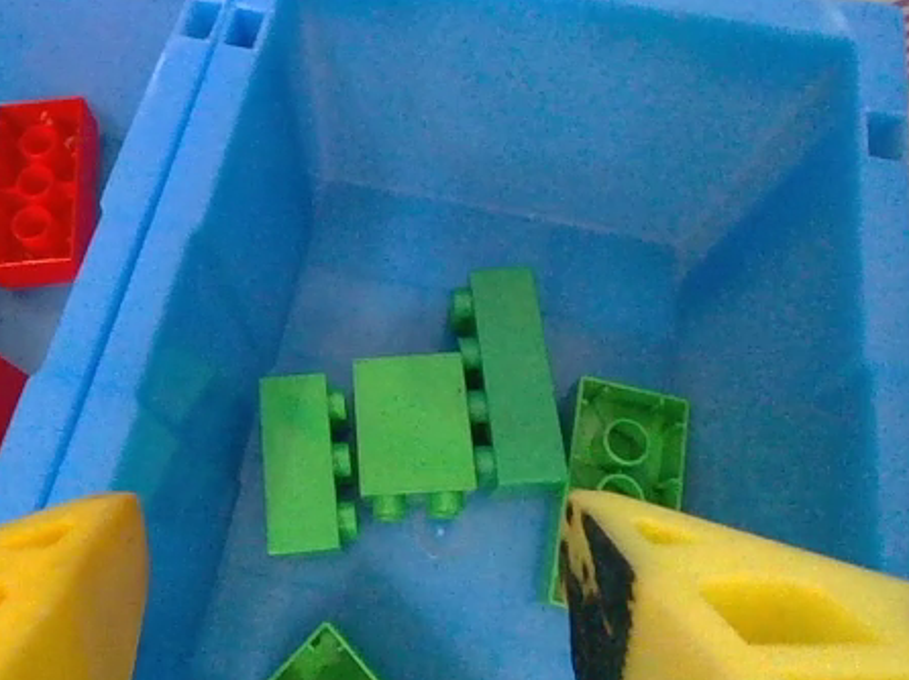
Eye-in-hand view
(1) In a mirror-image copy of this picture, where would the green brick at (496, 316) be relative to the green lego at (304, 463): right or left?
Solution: left
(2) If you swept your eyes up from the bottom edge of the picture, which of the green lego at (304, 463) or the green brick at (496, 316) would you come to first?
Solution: the green lego
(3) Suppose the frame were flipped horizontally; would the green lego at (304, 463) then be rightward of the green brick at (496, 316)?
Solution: yes
